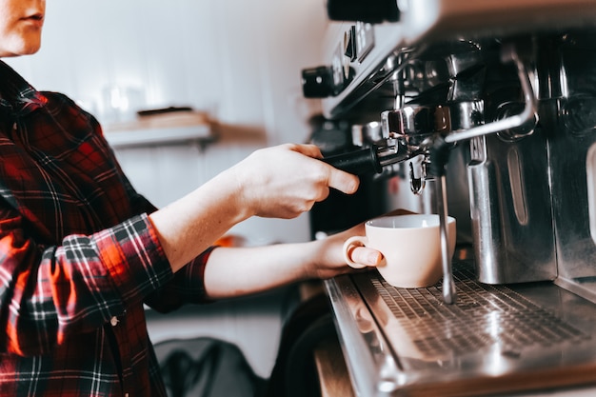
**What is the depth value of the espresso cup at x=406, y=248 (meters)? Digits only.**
0.892

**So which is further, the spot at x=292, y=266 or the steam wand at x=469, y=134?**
spot at x=292, y=266

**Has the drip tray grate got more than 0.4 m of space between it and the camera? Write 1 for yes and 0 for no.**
1

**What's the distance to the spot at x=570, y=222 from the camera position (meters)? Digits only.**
0.898

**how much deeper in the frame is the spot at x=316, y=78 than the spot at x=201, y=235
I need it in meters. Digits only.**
0.378

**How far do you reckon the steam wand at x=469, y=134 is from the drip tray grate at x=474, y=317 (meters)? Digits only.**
0.178

